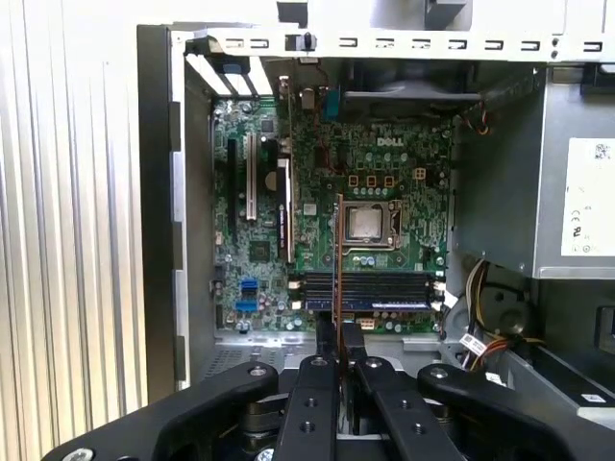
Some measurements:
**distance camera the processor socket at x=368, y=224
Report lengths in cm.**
Depth: 39.2 centimeters.

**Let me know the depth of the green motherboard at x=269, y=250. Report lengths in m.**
That's 0.399 meters.

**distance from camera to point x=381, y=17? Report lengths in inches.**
It's roughly 15.1 inches from the lens.

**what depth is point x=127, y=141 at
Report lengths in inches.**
Estimated at 15.9 inches.

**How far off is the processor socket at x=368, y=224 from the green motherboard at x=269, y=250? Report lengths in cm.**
Around 10.6 centimeters, point to point.

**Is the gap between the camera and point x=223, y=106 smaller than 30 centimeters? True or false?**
false

